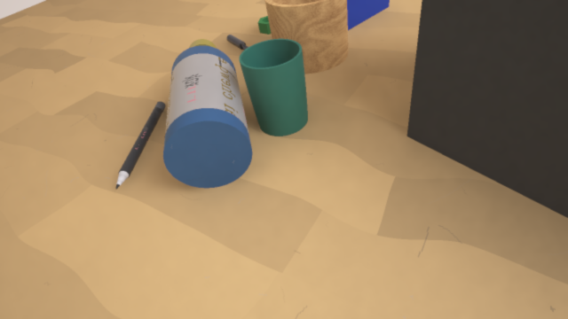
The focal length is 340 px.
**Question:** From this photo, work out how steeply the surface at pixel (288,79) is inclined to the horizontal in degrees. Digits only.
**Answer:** 89

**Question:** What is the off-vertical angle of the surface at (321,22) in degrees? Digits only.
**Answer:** 0

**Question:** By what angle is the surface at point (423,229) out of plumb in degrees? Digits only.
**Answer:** 90

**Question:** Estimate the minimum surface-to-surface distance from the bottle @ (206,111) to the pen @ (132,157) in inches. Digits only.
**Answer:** 1

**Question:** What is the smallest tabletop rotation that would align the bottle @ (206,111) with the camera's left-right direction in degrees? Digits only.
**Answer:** 78

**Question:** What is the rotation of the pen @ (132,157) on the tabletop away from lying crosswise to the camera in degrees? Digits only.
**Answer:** 88

